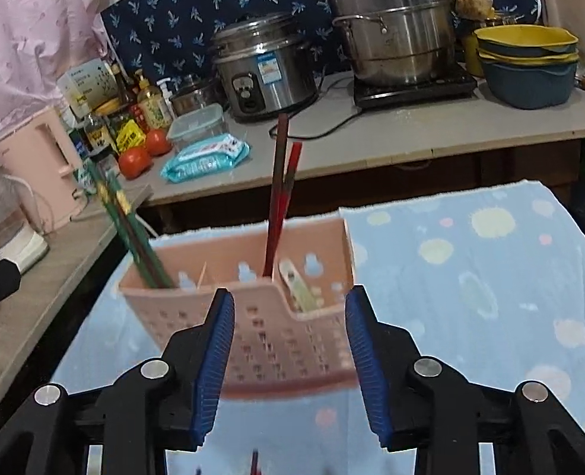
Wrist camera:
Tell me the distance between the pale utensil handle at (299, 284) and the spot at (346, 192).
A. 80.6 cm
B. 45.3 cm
B.
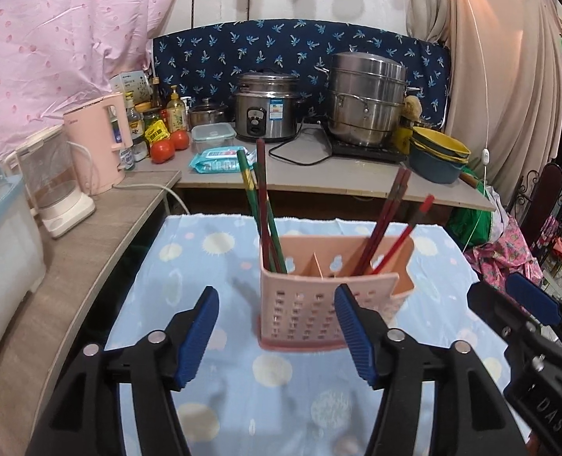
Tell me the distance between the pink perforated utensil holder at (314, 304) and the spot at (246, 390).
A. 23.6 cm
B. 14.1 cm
B.
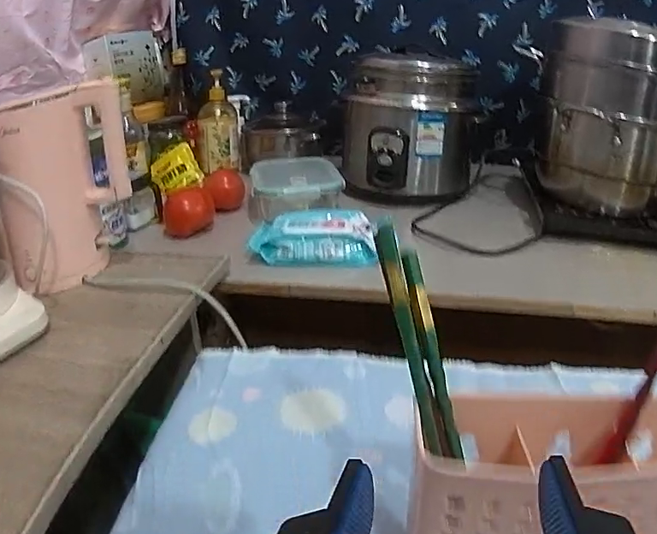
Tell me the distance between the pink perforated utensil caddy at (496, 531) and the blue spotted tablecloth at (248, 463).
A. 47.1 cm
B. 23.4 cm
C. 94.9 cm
B.
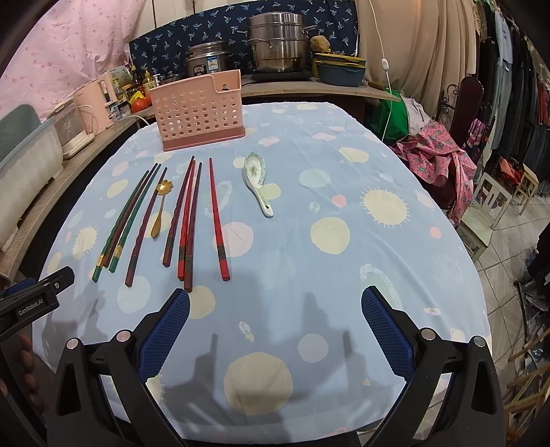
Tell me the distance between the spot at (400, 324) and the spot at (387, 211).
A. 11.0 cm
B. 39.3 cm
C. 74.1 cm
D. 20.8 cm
D.
